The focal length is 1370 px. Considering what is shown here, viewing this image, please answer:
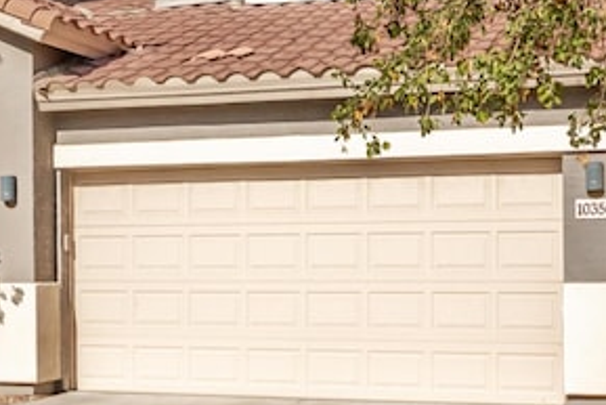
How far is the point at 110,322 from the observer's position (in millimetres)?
14298

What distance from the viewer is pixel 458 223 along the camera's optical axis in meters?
13.2

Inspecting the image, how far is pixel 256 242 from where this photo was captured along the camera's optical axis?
544 inches

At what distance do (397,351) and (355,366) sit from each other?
17.7 inches

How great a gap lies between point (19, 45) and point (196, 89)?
6.63 ft

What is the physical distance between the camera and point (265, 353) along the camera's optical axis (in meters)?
13.8

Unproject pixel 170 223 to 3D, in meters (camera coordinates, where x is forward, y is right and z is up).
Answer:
(14.09, -1.36, -0.22)

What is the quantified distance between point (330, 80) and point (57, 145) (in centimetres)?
311

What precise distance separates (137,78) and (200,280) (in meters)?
2.15

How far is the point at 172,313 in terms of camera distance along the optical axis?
14.1 m

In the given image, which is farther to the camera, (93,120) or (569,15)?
(93,120)

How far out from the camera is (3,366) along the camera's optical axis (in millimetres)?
13795

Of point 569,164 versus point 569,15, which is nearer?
point 569,15

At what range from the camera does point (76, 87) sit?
13651 mm

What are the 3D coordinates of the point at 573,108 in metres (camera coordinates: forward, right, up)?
(12.56, 2.44, 0.86)

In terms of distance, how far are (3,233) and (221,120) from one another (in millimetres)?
2537

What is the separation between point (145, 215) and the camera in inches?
558

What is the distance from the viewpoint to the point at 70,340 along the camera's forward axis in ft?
46.8

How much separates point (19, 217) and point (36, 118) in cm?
102

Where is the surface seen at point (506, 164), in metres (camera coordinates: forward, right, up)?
(13.00, 1.90, 0.36)
